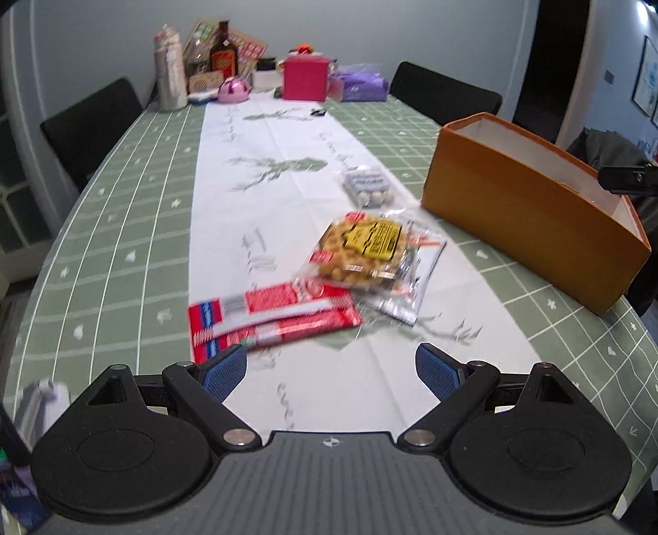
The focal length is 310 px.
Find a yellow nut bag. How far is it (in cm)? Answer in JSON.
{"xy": [366, 247], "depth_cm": 27.0}
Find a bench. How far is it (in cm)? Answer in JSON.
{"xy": [123, 231], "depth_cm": 31.8}
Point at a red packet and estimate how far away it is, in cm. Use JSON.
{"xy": [272, 321], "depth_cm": 23.6}
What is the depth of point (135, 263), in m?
0.28
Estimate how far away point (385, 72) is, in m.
0.99
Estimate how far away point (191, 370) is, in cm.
9.4
